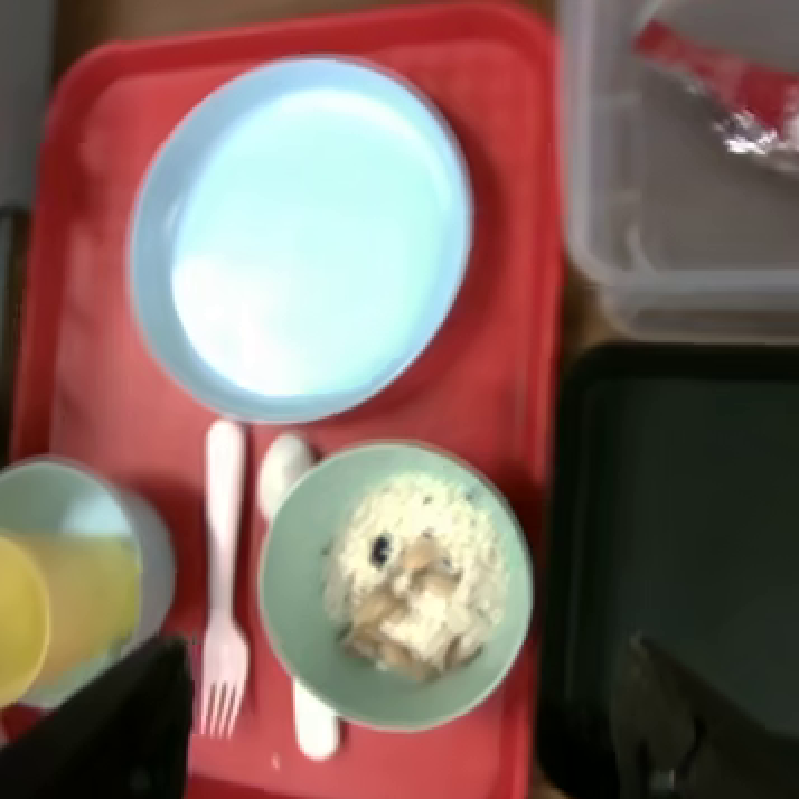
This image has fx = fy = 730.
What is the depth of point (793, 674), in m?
0.296
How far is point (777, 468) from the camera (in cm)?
30.4
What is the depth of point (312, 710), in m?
0.351
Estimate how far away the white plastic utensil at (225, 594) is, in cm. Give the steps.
Real size ≈ 16.0 cm
Opposite edges: (222, 735), (230, 422)
Apparent size = √((230 − 222)² + (735 − 422)²) = 313 px
Distance from the camera = focal length × real size / apparent size = 730 × 16.0 / 313 = 37.3 cm
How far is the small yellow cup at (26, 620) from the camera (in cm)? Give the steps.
Real size ≈ 6.8 cm
Opposite edges: (26, 536), (26, 690)
Apparent size = 690 − 536 = 154 px
Distance from the camera = focal length × real size / apparent size = 730 × 6.8 / 154 = 32.2 cm
